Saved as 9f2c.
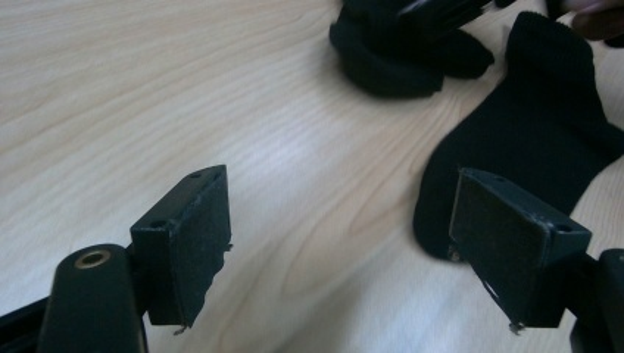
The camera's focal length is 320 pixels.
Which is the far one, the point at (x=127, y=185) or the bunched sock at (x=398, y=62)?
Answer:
The bunched sock at (x=398, y=62).
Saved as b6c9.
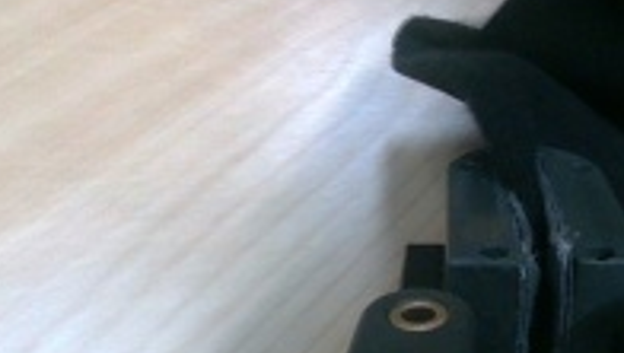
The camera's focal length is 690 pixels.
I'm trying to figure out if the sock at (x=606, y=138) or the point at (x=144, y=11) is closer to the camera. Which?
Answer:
The sock at (x=606, y=138).
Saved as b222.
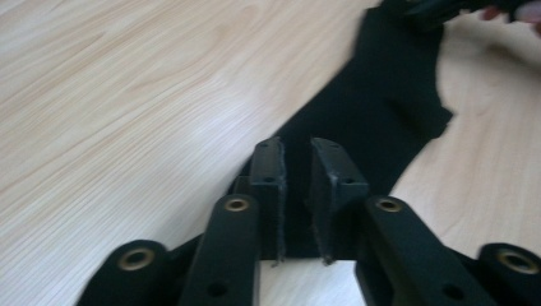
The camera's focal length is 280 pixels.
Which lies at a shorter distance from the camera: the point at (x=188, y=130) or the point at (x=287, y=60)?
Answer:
The point at (x=188, y=130).
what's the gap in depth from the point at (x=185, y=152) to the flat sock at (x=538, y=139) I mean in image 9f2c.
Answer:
2 in.
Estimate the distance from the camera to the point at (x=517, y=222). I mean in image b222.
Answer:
7 in.
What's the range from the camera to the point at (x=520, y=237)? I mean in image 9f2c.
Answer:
3 in.
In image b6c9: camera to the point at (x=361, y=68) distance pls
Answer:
7 in.
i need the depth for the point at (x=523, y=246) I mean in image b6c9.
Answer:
3 in.
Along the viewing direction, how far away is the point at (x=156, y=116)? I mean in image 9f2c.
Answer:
6 in.
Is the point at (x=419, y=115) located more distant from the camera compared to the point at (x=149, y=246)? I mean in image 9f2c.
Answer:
Yes.
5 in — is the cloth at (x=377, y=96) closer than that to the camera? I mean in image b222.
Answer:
No.
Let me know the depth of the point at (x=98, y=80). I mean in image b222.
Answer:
8 in.
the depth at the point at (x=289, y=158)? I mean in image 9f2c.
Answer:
6 in.
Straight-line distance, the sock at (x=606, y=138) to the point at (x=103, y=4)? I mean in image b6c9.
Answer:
5 in.
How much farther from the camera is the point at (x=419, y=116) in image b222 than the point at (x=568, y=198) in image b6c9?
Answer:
5 in.
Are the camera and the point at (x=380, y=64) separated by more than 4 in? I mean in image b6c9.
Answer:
Yes.
